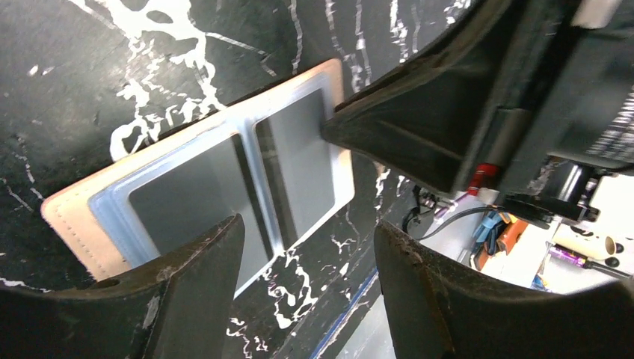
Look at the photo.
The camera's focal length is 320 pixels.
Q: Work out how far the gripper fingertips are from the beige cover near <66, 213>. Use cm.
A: Roughly 9.1 centimetres
